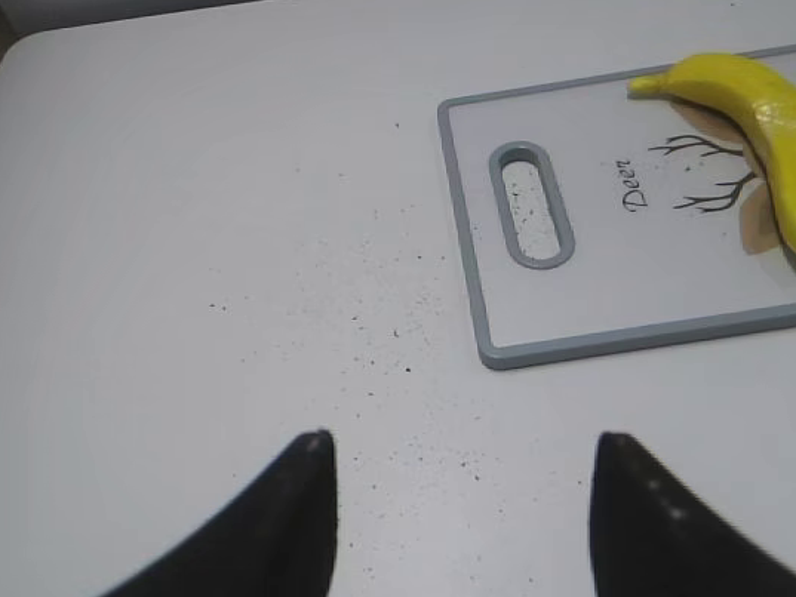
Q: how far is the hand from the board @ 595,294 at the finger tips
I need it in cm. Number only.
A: 31.4
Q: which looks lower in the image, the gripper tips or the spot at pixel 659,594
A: the spot at pixel 659,594
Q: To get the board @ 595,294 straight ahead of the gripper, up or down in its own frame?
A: down
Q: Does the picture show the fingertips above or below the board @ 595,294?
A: below
